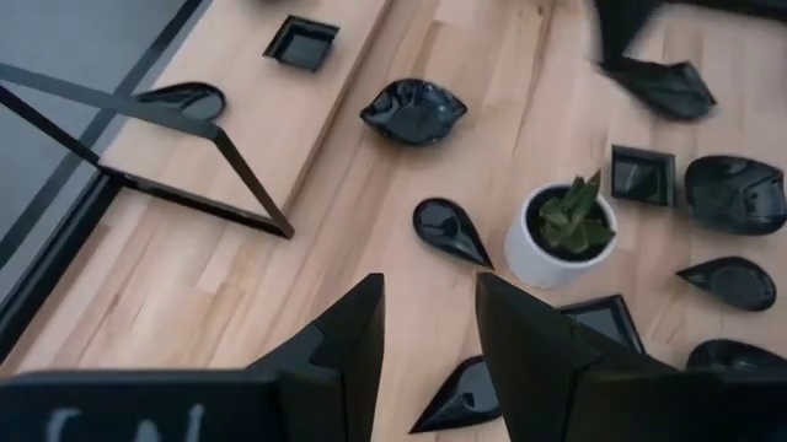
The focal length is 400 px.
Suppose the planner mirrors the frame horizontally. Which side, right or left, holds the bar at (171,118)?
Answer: right
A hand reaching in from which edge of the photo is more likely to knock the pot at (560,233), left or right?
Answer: right
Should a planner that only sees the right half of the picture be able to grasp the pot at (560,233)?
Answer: yes
